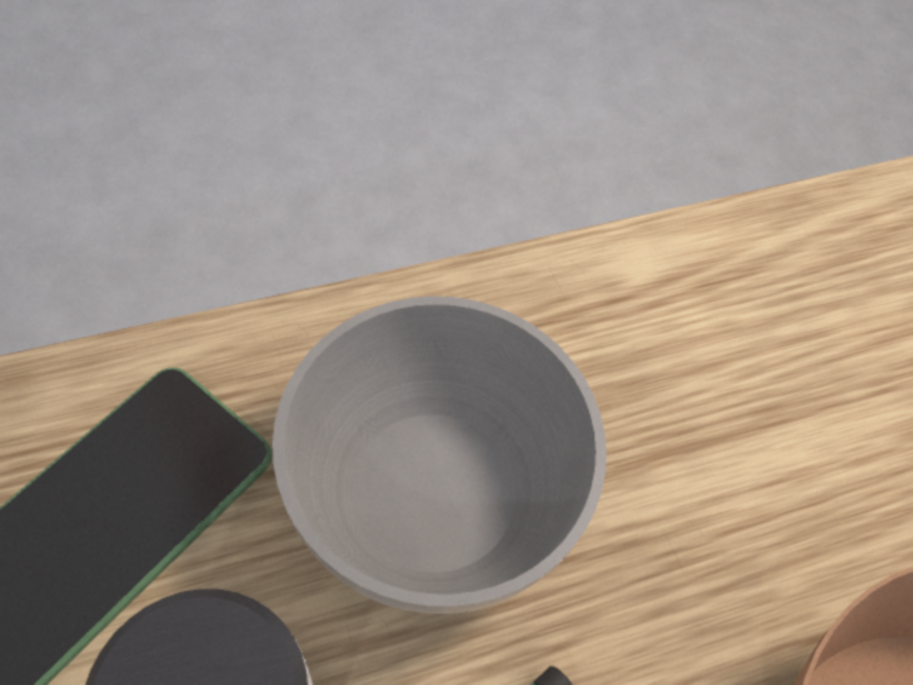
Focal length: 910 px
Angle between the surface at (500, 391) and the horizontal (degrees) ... 60
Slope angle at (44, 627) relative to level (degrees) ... 0
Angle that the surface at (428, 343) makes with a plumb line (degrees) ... 18
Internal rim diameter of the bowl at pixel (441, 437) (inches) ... 5.3
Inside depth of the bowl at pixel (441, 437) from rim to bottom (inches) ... 2.6
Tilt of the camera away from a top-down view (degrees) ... 30
